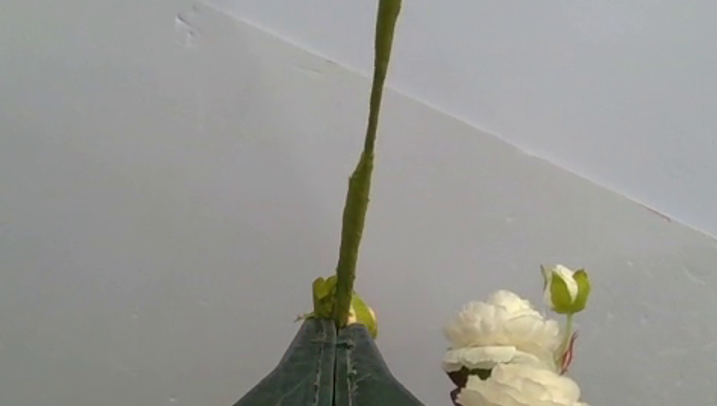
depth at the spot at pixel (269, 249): 0.595 meters
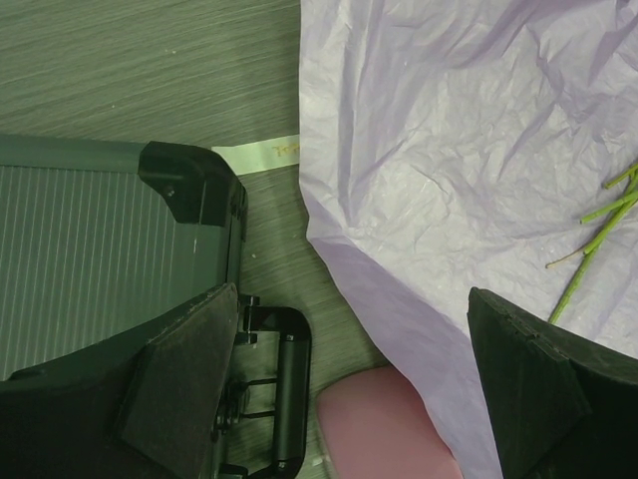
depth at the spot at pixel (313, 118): 0.306 meters
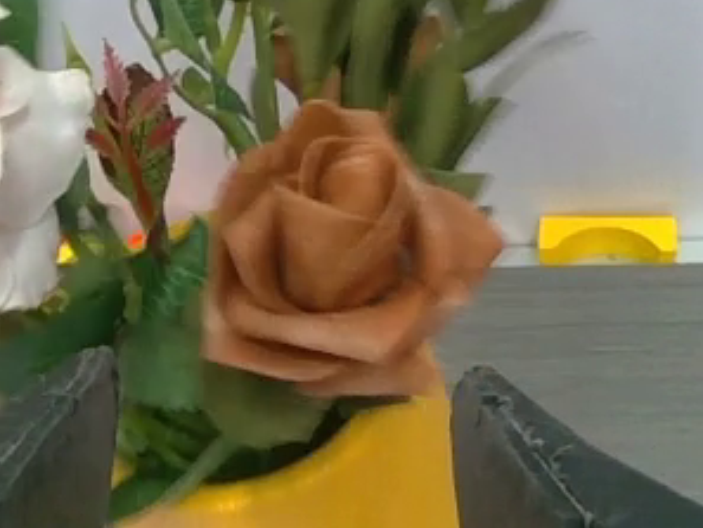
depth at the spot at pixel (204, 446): 0.213 meters
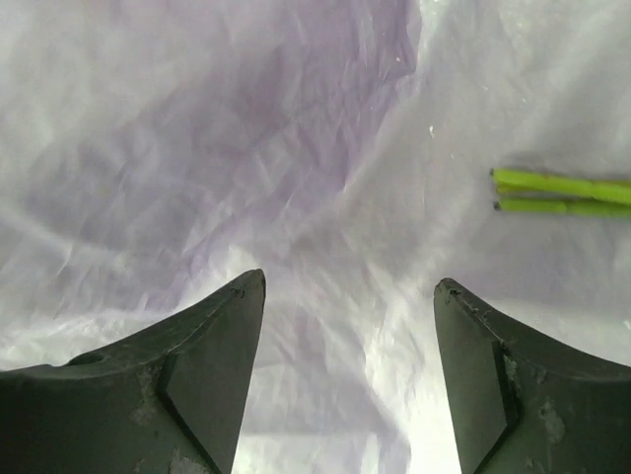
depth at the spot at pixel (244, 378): 0.131 meters
